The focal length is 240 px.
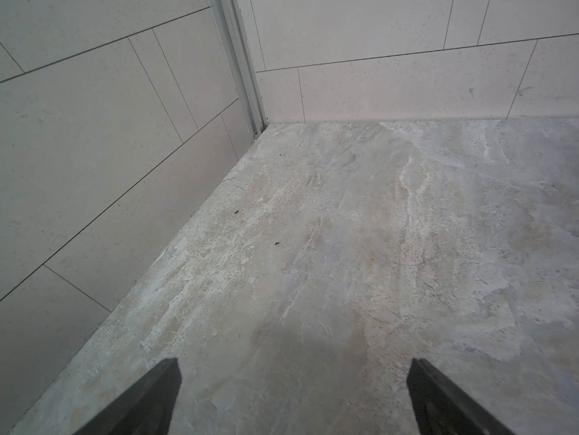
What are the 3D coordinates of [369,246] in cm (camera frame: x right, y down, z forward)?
(7.3, 2.6, 22.0)

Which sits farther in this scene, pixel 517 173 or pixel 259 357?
pixel 517 173

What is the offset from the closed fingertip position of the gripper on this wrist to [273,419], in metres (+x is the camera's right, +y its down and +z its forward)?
(-0.010, 0.060, 0.053)

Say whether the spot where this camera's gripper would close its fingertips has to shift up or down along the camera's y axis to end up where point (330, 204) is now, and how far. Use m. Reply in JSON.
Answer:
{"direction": "up", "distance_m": 0.068}

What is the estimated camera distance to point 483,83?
13.28 inches

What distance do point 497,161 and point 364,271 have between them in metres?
0.20

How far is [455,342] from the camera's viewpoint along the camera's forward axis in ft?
0.50

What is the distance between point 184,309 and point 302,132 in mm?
302

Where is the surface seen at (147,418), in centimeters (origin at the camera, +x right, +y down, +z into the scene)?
(-4.4, 5.8, 7.2)

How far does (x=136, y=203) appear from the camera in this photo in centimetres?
30.9

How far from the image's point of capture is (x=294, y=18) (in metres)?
0.38

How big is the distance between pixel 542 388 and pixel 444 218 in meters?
0.13

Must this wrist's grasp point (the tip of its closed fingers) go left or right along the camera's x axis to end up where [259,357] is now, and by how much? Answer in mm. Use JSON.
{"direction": "left", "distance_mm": 22}

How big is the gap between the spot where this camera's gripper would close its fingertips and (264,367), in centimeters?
8.8

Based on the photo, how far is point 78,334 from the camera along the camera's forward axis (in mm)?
260

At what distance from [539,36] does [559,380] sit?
1.170 ft

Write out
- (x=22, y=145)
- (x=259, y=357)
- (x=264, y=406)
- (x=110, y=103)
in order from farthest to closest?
(x=110, y=103) > (x=22, y=145) > (x=259, y=357) > (x=264, y=406)

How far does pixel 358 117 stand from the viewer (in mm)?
428

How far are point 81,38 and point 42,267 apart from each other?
0.696 ft

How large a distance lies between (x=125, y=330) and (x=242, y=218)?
0.15 meters

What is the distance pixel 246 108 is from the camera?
1.549ft

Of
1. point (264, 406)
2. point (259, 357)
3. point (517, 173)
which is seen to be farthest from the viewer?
point (517, 173)

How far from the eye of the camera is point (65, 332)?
0.25 m

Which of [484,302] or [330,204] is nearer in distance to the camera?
[484,302]

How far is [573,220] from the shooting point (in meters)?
0.20

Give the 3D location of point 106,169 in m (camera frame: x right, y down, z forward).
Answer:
(-0.205, -0.050, 0.278)
